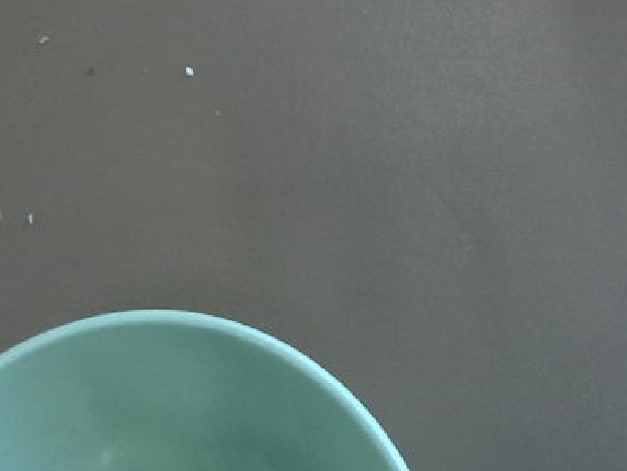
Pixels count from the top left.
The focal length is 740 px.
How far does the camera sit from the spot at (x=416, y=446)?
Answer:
19.6 cm.
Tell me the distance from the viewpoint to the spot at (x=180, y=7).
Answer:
26.4 cm.
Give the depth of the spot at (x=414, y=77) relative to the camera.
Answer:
23.4 cm.
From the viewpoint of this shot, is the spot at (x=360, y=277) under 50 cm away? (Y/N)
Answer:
Y.
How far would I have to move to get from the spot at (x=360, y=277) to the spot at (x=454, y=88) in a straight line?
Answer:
6.8 cm.
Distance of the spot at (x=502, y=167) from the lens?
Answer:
21.8 cm.
